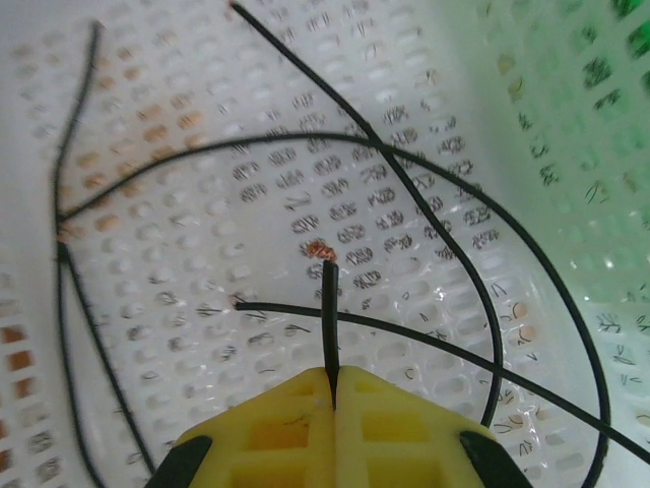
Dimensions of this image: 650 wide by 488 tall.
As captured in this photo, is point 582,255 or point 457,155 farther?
point 457,155

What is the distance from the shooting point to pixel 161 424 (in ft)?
0.519

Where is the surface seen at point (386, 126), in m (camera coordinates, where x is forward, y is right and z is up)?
(0.154, 0.023, 0.046)

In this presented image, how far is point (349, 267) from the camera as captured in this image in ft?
0.503

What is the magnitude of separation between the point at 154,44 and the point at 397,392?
0.168m

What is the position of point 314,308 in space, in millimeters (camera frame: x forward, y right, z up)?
(154, -6, -25)

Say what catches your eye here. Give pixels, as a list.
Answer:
- black cable (327,305)

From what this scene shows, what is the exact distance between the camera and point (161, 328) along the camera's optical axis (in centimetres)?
16.0

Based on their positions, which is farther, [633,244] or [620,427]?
[620,427]

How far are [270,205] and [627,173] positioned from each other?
116 millimetres

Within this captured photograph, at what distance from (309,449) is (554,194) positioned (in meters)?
0.119

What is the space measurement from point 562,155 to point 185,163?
0.455 ft

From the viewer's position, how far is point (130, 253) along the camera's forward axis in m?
0.163

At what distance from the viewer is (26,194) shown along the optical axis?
166mm

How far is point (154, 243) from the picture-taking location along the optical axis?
162mm

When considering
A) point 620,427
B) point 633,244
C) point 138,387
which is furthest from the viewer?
point 138,387

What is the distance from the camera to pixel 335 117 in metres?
0.156

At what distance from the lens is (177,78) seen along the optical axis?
0.539 ft
